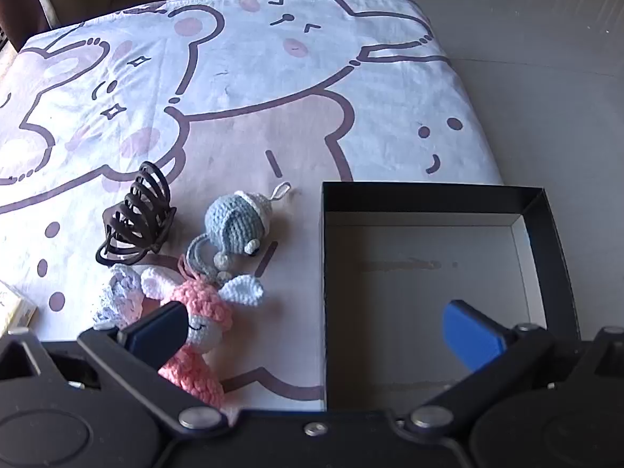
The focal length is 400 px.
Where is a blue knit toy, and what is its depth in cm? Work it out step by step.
Pixel: (235, 219)
Endpoints: (207, 210), (263, 238)
Size in the image = sqrt((263 - 207)^2 + (238 - 210)^2) = 63 px
Actual size: about 5.2 cm
Distance from the camera = focal length * actual size / size in the image = 400 * 5.2 / 63 = 33.0 cm
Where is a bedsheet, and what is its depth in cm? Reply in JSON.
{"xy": [241, 90], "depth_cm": 45.0}
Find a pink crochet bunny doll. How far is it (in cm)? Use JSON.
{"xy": [209, 311], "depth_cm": 27.4}
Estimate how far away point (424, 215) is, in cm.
34.9
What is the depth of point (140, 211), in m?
0.308
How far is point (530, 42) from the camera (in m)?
0.818
